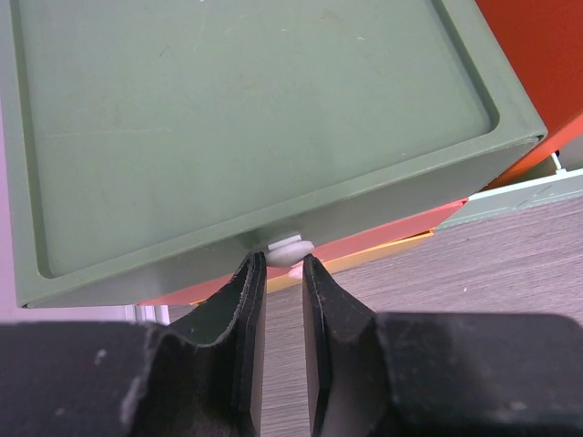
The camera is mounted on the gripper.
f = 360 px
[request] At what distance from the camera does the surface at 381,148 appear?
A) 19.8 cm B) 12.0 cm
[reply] B
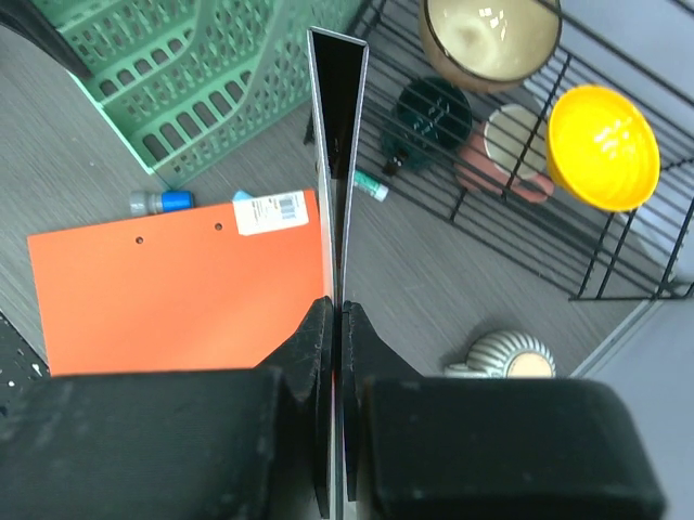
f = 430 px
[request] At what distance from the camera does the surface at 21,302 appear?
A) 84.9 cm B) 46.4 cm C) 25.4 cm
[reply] B
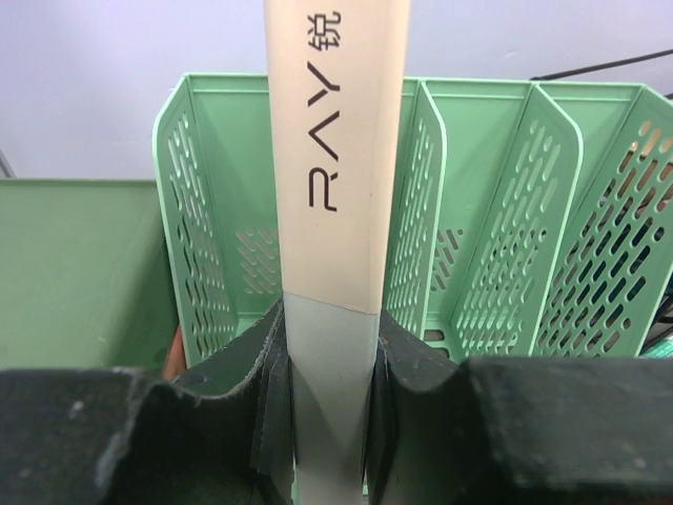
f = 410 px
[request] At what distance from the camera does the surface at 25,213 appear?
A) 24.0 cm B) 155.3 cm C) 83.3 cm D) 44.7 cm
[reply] A
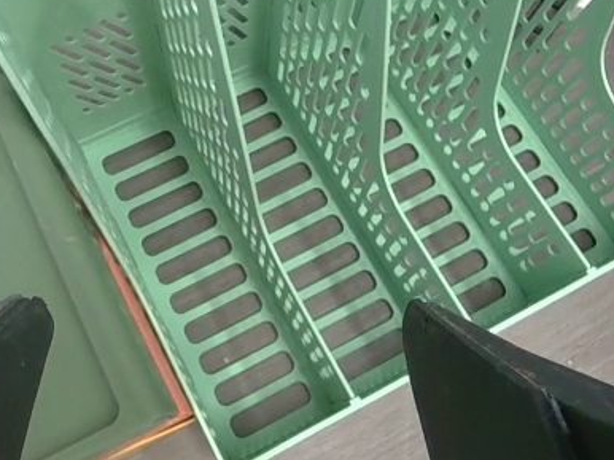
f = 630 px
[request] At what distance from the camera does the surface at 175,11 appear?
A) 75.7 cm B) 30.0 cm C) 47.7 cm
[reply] B
